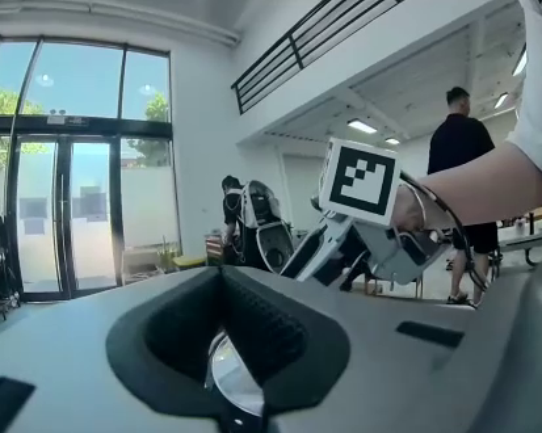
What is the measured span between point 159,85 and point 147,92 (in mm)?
333

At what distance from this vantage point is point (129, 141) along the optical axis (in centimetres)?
279.9

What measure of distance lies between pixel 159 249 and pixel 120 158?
5.965ft

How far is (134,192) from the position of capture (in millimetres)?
2933

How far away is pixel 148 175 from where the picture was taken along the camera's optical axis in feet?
10.148

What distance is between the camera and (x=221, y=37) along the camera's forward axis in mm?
3378

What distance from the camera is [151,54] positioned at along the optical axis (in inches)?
113.06

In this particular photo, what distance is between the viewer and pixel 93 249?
2.523 meters

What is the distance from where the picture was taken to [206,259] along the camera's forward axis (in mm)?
3123

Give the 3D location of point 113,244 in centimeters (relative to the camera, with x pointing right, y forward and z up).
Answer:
(-259.5, 272.6, -60.9)

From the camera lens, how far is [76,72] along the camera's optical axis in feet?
6.262

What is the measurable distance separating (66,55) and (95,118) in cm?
170.3

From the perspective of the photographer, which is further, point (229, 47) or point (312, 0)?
point (229, 47)

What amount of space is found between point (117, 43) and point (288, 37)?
11.880 ft

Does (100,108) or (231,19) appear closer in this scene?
(100,108)

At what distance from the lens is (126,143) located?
276.8 centimetres

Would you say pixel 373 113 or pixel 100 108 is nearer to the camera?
pixel 100 108

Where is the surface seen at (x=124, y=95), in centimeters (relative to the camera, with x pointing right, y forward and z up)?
(-275.9, 262.1, 227.7)

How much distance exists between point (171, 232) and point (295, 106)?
3.147 m

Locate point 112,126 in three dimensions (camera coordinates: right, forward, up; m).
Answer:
(-2.783, 2.522, 1.523)

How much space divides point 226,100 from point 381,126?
4.005 metres
